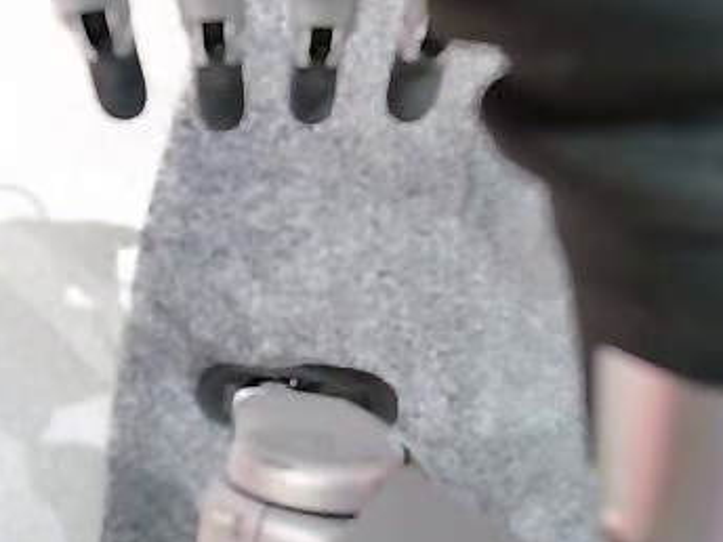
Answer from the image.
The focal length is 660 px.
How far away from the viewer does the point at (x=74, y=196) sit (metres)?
0.585 m

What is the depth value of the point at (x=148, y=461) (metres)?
0.594 m

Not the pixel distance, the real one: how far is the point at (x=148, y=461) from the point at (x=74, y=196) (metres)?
0.259 m

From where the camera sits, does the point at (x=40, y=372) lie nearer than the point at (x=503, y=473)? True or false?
True

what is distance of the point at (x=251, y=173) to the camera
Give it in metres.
0.640 m

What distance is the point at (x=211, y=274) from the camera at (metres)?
0.623 m

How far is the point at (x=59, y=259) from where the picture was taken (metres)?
0.579 m

